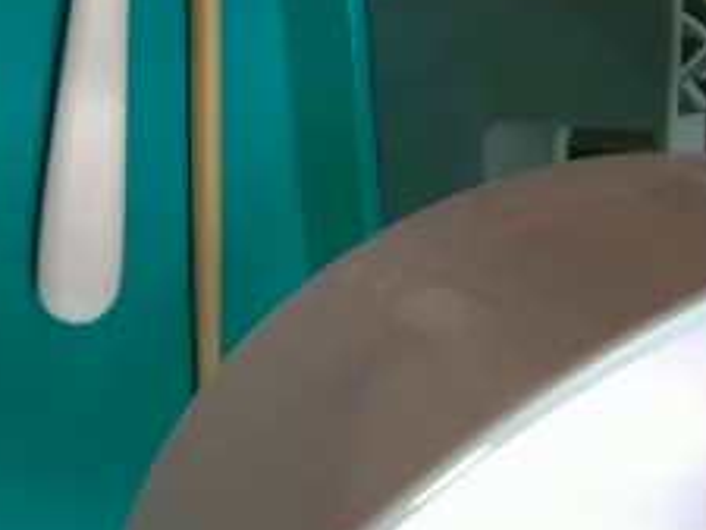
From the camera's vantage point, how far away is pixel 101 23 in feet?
0.783

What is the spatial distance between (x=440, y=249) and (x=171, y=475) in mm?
33

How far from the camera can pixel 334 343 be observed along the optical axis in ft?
0.303

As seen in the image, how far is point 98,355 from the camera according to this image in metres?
0.260

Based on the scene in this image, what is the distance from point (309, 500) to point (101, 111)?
186 mm

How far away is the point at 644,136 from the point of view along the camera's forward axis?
0.223 m

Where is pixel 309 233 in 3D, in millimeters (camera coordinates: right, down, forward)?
(-13, -8, 291)

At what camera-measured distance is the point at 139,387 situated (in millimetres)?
269

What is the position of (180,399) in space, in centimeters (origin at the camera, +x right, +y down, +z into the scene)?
(-4.7, 3.7, 27.5)

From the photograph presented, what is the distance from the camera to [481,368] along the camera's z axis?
0.074 m

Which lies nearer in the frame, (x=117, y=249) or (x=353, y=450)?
(x=353, y=450)

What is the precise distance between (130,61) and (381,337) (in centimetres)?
18.3

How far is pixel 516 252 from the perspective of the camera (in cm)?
9.0

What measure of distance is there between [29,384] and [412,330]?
18.8 centimetres

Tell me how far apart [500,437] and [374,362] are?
0.065ft

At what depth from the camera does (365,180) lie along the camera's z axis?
28.4cm

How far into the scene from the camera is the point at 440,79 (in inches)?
10.27

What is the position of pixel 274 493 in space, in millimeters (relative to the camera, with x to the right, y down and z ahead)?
(-6, 17, 78)

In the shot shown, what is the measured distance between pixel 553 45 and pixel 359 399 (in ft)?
0.548
